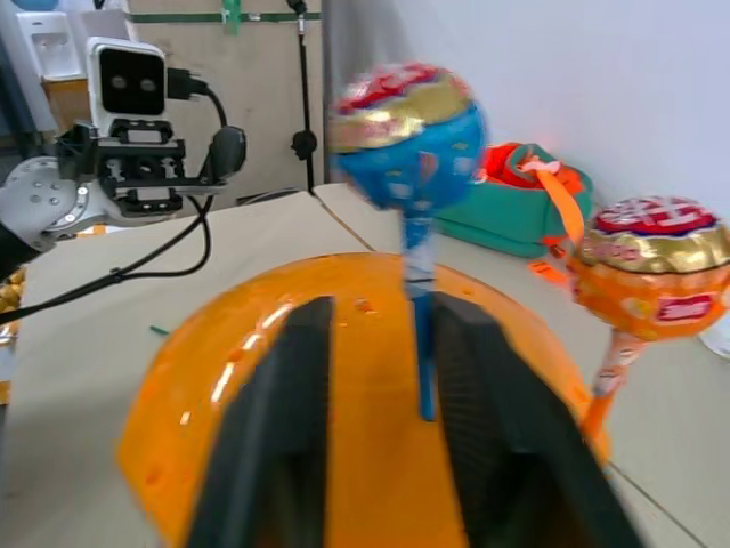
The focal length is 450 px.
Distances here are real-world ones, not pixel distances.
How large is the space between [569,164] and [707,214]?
0.565 m

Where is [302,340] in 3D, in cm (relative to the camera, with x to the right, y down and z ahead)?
(-1.0, 1.1, 7.7)

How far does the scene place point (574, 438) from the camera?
62 mm

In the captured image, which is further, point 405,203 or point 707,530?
point 707,530

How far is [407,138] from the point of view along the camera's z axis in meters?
0.101

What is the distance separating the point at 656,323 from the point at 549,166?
533mm

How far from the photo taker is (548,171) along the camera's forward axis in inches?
24.23

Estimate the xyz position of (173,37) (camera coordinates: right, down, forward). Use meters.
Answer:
(-0.402, -0.514, 0.968)

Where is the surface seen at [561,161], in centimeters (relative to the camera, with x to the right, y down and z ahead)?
(31.3, -17.3, 68.9)

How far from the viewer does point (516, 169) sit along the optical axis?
661mm

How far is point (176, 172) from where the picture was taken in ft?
0.972

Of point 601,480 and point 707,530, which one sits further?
point 707,530

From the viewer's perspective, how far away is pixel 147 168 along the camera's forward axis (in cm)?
28.4

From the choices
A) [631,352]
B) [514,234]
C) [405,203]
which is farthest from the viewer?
[514,234]

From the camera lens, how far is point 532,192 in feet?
1.950

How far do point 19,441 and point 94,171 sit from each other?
0.834ft

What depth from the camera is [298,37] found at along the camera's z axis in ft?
3.402

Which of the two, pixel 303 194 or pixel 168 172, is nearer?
pixel 168 172

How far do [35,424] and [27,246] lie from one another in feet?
0.597

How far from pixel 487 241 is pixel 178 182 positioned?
1.539 feet

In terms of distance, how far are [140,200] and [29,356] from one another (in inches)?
11.52

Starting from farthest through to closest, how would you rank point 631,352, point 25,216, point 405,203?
point 25,216 > point 631,352 > point 405,203

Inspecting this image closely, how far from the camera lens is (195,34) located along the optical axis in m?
0.976
